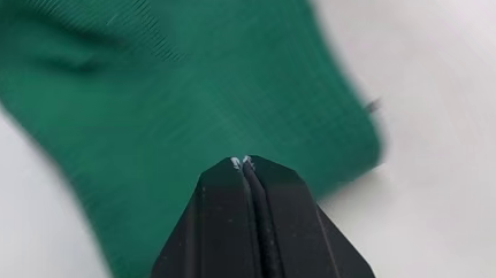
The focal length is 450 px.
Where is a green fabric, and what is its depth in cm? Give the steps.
Pixel: (151, 60)
Edge pixels: (36, 138), (307, 1)
Size in the image = √((307 - 36)² + (138 - 1)²) = 304 px
Actual size ≈ 9.6 cm
Depth = focal length · actual size / size in the image = 450 · 9.6 / 304 = 14.2 cm
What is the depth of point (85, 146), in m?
0.130
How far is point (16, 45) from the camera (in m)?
0.132
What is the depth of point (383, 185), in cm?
14.6
